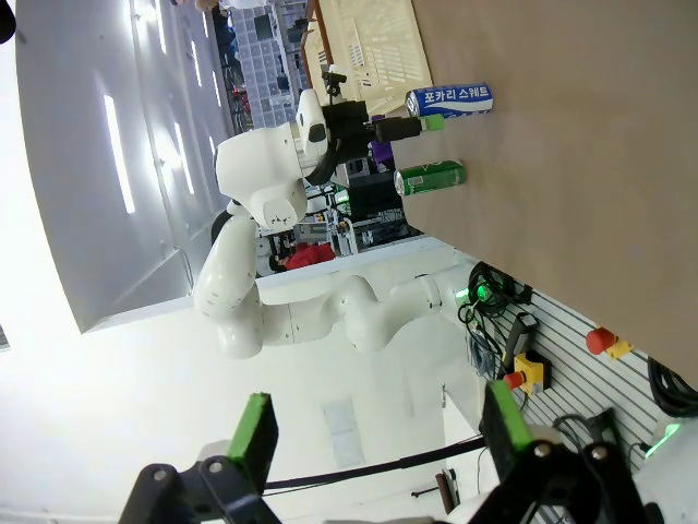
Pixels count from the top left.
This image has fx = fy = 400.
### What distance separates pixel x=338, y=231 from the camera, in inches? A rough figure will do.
I'd say 123 inches.

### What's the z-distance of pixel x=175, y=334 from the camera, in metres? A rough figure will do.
Estimated at 1.95 metres.

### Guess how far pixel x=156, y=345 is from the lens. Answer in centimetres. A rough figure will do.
It's about 195 centimetres away.

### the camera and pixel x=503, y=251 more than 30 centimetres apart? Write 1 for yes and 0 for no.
1

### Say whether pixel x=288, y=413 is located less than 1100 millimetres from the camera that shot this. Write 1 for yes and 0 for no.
0

